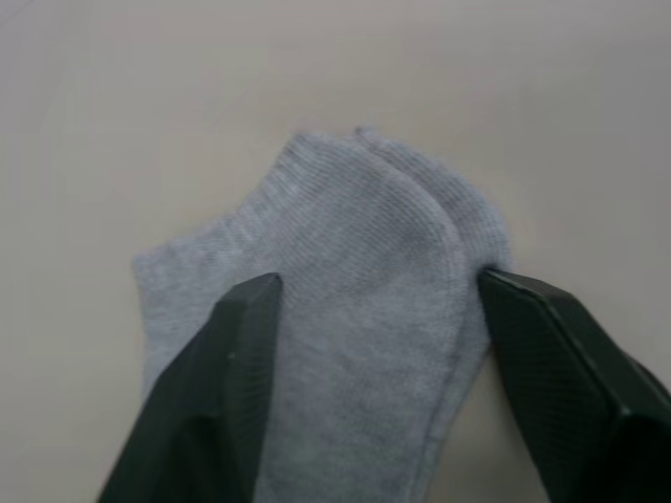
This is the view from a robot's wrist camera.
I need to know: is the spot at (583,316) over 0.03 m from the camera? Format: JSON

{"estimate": true}

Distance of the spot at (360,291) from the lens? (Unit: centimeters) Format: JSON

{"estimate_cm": 9.6}

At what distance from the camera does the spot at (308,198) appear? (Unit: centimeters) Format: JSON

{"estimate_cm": 10.6}

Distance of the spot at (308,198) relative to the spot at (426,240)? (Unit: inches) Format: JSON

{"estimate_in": 1.3}

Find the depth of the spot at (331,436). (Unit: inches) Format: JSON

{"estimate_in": 3.5}

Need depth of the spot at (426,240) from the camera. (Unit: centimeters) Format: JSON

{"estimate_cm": 9.1}

